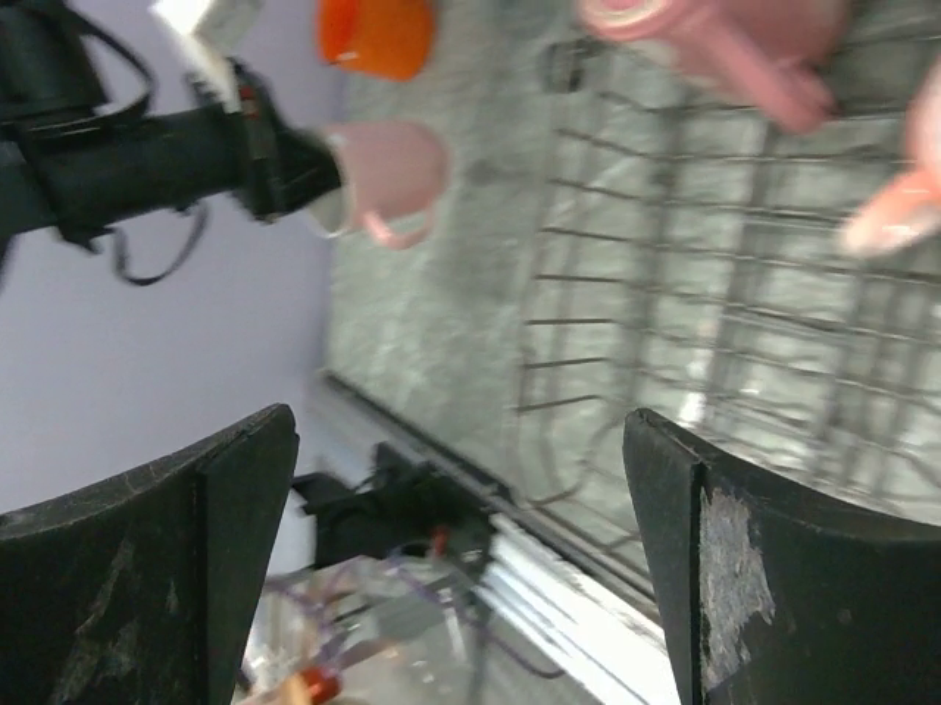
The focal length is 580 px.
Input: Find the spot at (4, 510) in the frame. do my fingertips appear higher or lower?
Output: higher
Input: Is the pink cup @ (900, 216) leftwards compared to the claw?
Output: no
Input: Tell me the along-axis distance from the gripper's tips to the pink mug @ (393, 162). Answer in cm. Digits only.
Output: 29.8
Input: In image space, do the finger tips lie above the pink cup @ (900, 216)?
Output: no
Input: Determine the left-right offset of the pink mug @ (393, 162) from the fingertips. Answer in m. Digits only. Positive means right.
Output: -0.064
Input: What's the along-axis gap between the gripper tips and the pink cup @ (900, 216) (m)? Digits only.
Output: 0.108
